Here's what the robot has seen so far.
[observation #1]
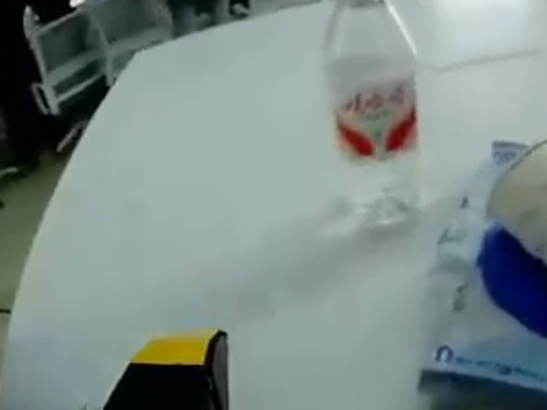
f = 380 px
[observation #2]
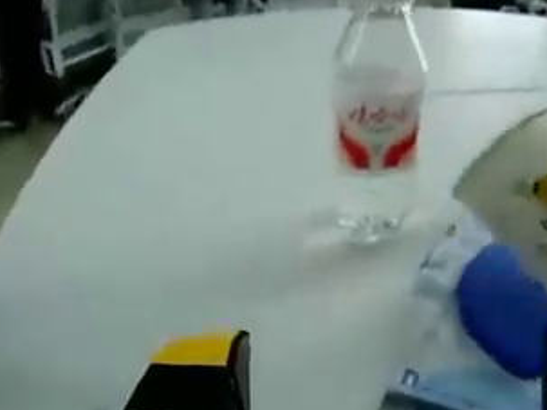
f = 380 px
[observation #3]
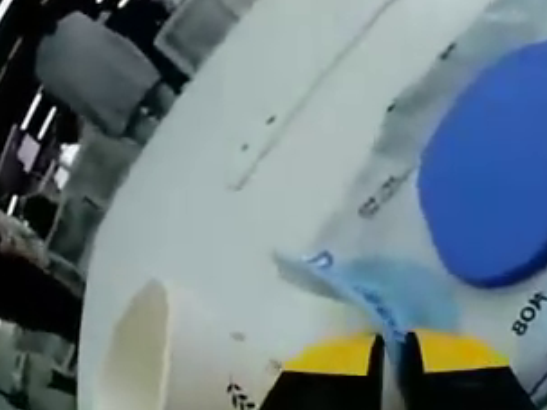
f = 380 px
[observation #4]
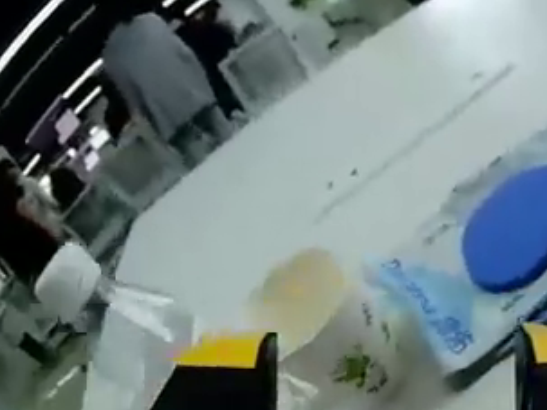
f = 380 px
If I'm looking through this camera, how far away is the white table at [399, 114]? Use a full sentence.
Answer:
Looking through the camera, the white table at [399, 114] is about 45.4 cm away.
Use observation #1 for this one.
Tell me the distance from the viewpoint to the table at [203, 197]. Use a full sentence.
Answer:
Along the camera's viewing axis, the table at [203, 197] is 34.4 cm out.
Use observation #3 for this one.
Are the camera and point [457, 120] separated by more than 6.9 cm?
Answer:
yes
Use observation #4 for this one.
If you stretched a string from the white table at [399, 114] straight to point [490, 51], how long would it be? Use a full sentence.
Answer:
The actual distance between the white table at [399, 114] and point [490, 51] is close to 16.0 cm.
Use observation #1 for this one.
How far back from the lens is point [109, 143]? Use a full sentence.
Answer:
Point [109, 143] is at a depth of 50.0 cm.
